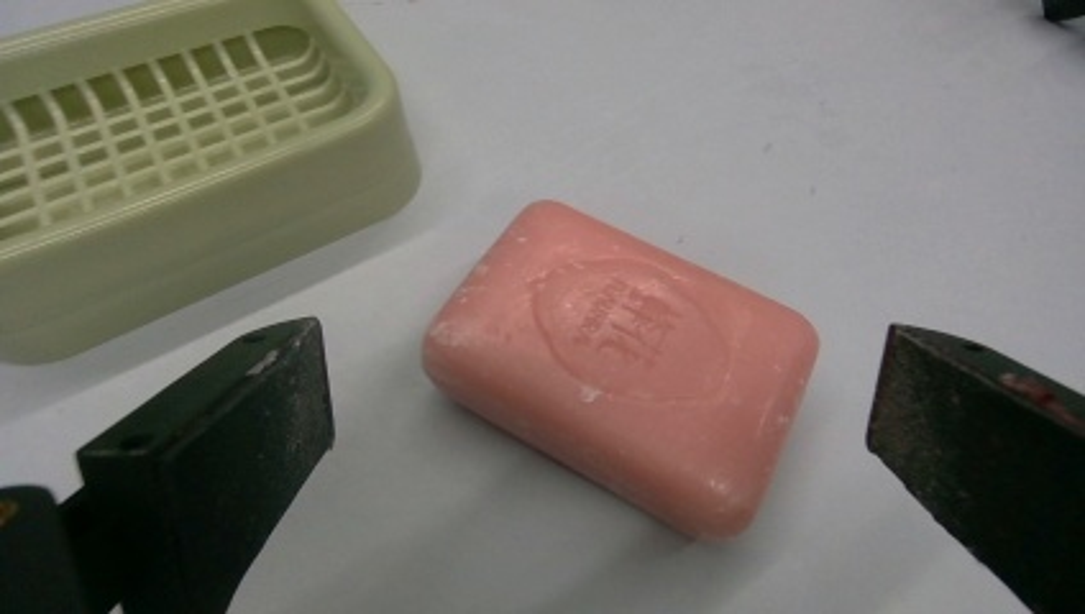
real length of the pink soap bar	0.073 metres
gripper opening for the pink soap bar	0.051 metres
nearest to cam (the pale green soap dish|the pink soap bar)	The pink soap bar
